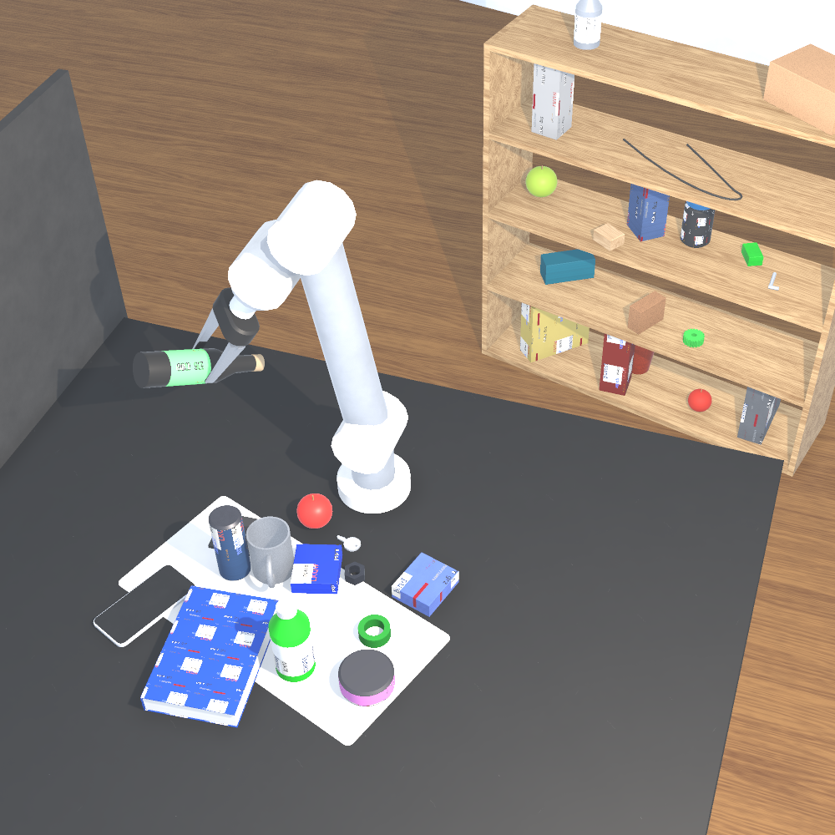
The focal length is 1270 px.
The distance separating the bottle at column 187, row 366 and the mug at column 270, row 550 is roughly 1 foot.
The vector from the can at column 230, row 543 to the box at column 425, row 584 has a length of 1 foot.
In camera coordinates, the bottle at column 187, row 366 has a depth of 7 feet.
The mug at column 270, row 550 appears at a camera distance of 7 feet.
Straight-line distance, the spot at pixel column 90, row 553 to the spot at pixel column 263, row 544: 1 foot.
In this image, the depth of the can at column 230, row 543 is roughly 7 feet.
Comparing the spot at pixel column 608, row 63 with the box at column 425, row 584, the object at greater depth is the spot at pixel column 608, row 63.
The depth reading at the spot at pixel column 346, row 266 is 6 feet.
